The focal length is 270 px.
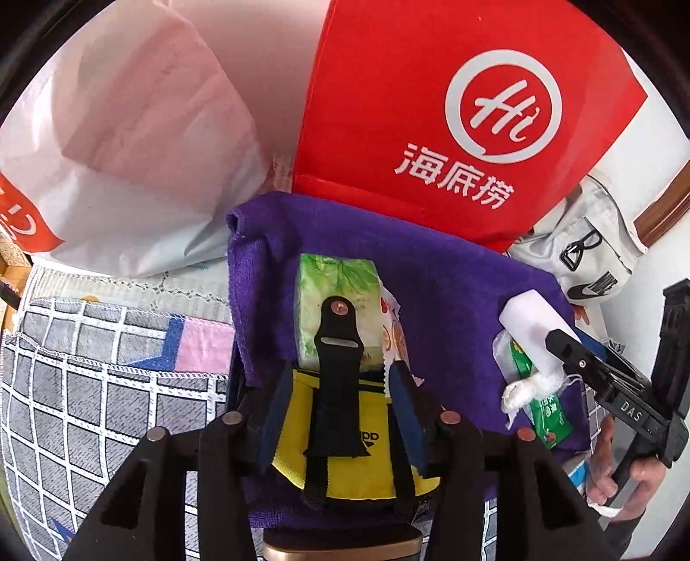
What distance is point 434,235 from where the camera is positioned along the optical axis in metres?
0.20

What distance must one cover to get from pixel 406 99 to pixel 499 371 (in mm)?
224

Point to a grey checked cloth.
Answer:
(86,389)

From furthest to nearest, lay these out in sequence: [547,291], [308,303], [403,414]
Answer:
1. [547,291]
2. [308,303]
3. [403,414]

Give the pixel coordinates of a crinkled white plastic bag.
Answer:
(130, 150)

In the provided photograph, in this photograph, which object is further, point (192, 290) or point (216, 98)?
point (192, 290)

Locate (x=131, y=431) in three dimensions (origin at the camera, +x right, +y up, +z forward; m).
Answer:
(-0.134, -0.084, 0.115)

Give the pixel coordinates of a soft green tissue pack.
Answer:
(339,293)

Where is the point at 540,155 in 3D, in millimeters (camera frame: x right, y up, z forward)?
(140, 101, 126)

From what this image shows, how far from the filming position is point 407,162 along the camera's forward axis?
0.506 feet

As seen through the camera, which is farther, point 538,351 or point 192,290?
point 538,351

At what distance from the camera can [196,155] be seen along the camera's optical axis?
0.10 m

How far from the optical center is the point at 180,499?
0.168 ft

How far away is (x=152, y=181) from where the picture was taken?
0.290ft

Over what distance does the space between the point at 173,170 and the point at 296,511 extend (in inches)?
6.67

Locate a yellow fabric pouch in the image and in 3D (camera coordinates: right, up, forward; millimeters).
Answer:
[359, 477], at (9, -84, 105)

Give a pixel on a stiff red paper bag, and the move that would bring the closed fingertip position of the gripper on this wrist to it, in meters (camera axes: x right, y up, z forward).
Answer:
(453, 111), offset (0.065, 0.142, -0.017)

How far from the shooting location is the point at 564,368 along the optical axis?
0.18m

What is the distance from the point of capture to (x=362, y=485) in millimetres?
103

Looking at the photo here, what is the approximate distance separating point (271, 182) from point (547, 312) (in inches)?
10.65

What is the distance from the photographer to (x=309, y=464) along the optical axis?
0.10 meters
